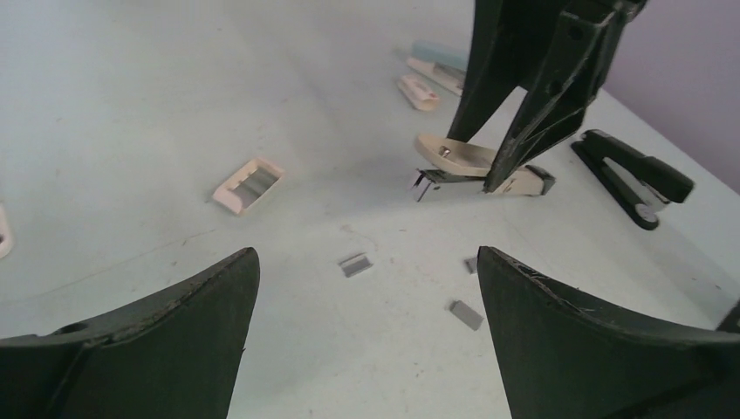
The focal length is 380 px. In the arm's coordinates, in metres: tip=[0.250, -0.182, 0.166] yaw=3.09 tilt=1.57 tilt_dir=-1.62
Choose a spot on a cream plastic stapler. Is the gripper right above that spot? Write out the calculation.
Cream plastic stapler: at (449, 154)
Where the gripper would land: (316, 373)
Gap right in the image ≈ 0.062 m
Gap up in the image ≈ 0.105 m
Image right, in the arm's axes = (cos(yaw), sin(yaw)) = (cos(3.09), sin(3.09)) = (-0.999, 0.052)
Image up, in the arm's axes = (-sin(yaw), cos(yaw)) = (-0.052, -0.999)
Move = gap right × image right + gap up × image up = 0.062 × (-0.999, 0.052) + 0.105 × (-0.052, -0.999) = (-0.067, -0.102) m
Target = tip + move = (0.250, -0.182) + (-0.067, -0.102) = (0.183, -0.284) m
Length of the move = √((-0.067)² + (-0.102)²) = 0.122 m
Lined up (within 0.02 m)? 0.122 ≥ 0.02, so no
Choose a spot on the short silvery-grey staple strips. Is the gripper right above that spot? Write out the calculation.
Short silvery-grey staple strips: at (466, 314)
Where the gripper would land: (316, 373)
Gap right in the image ≈ 0.124 m
Gap up in the image ≈ 0.055 m
Image right, in the arm's axes = (cos(yaw), sin(yaw)) = (cos(3.09), sin(3.09)) = (-0.999, 0.052)
Image up, in the arm's axes = (-sin(yaw), cos(yaw)) = (-0.052, -0.999)
Move = gap right × image right + gap up × image up = 0.124 × (-0.999, 0.052) + 0.055 × (-0.052, -0.999) = (-0.127, -0.048) m
Target = tip + move = (0.250, -0.182) + (-0.127, -0.048) = (0.123, -0.230) m
Length of the move = √((-0.127)² + (-0.048)²) = 0.136 m
Lined up (within 0.02 m)? 0.136 ≥ 0.02, so no
